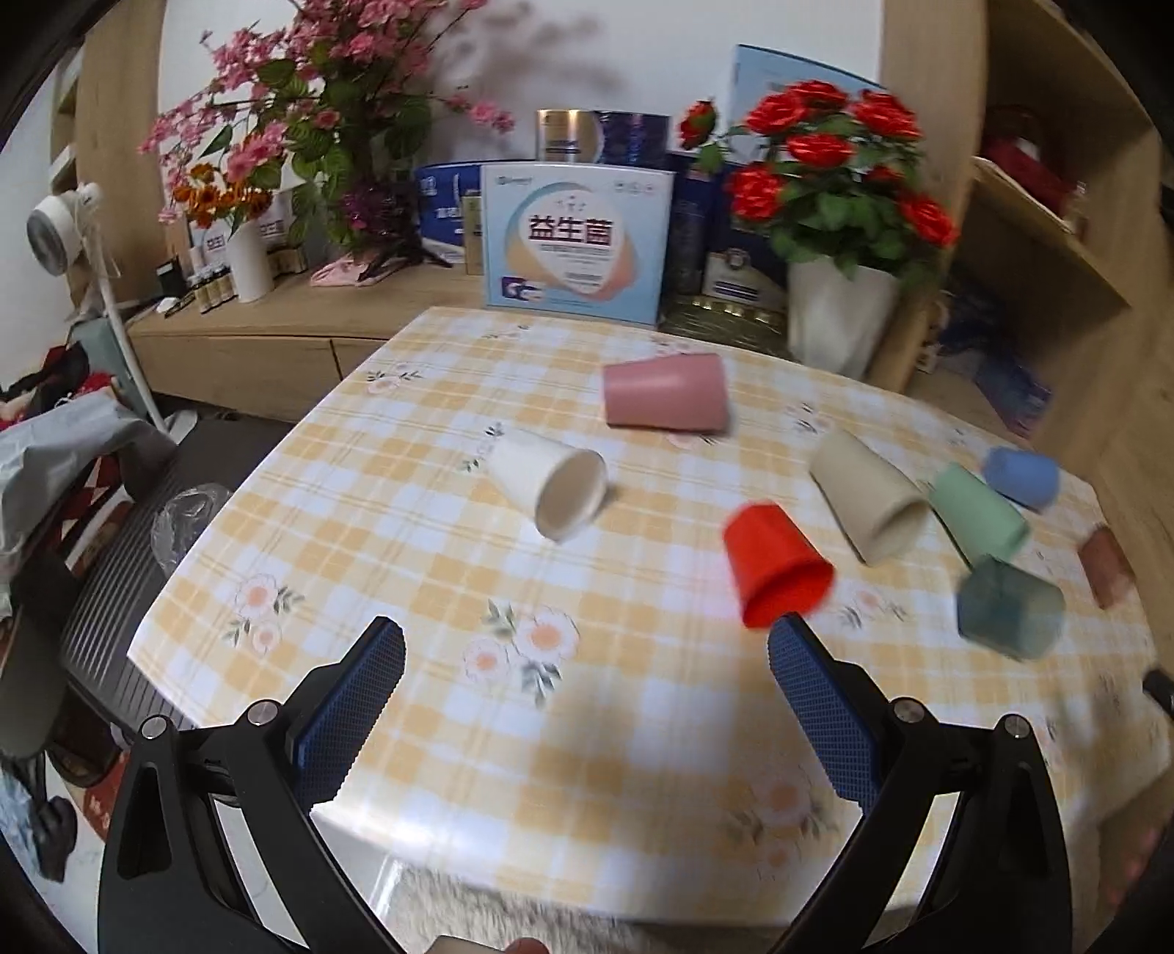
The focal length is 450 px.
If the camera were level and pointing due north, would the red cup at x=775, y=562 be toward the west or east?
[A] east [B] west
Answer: A
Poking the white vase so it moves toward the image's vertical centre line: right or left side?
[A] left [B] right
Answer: B
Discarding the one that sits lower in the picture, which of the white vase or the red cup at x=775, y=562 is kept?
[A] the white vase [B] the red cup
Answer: A
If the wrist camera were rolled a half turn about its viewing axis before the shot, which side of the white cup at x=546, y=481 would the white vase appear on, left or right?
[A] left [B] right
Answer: A
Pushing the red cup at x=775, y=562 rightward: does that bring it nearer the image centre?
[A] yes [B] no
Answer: B
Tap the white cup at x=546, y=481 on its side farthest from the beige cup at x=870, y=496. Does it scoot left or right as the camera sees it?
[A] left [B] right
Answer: B
